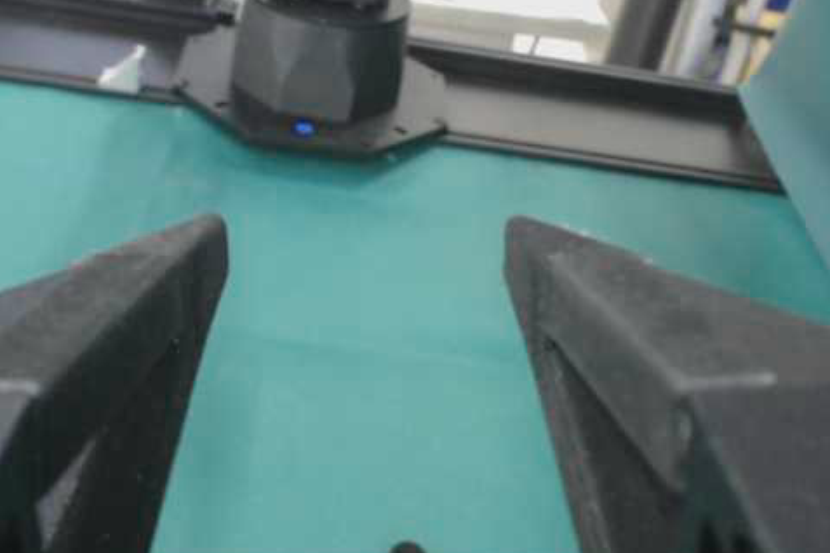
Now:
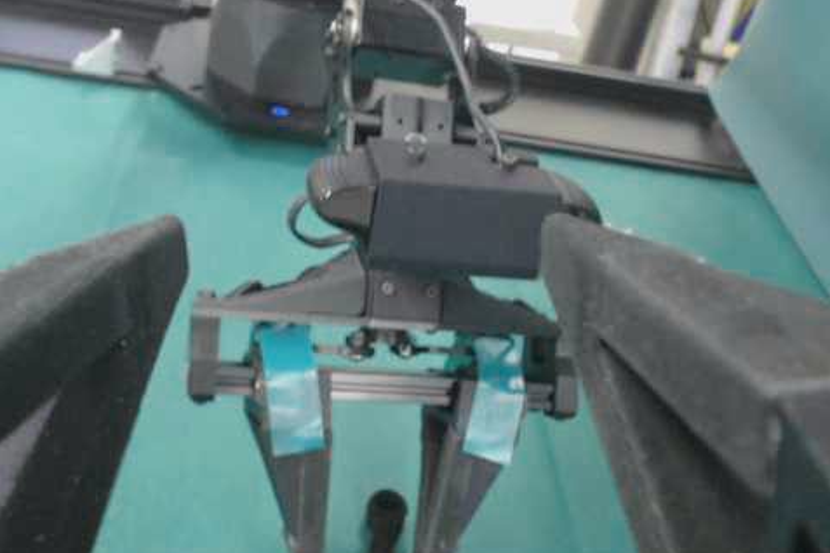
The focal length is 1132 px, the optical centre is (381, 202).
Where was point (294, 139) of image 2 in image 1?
[319, 157]
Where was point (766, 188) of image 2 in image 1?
[795, 200]
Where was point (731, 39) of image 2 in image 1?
[768, 7]
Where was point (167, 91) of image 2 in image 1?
[193, 107]
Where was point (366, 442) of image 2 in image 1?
[387, 486]
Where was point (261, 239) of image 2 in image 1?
[285, 266]
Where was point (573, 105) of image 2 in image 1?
[600, 109]
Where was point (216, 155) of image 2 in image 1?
[241, 174]
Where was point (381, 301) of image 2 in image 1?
moved
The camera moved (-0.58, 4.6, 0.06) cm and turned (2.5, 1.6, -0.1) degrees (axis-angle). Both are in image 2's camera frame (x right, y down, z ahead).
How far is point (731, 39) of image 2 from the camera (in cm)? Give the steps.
In image 1: (768, 7)
Lens distortion: small
With the camera's turn undone = (768, 7) rotated by (-2.5, -1.6, 0.1) degrees = (731, 60)
Disparity in y = 60 - 39 = 21 px
Pixels from centre = 60 - 202 = -142 px
Depth = (focal length * move down - pixels from centre * move ahead) / disparity = (1132 * 4.6 - (-142) * 0.06) / 21 = (5207.2 - (-8.52)) / 21 = 5215.72 / 21 = 248.4 cm
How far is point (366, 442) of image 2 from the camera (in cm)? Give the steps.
In image 1: (387, 486)
Lens distortion: small
With the camera's turn undone = (387, 486) rotated by (-2.5, -1.6, 0.1) degrees = (355, 539)
Disparity in y = 539 - 442 = 97 px
Pixels from centre = 539 - 202 = 337 px
Depth = (focal length * move down - pixels from centre * move ahead) / disparity = (1132 * 4.6 - 337 * 0.06) / 97 = (5207.2 - 20.22) / 97 = 5186.98 / 97 = 53.5 cm
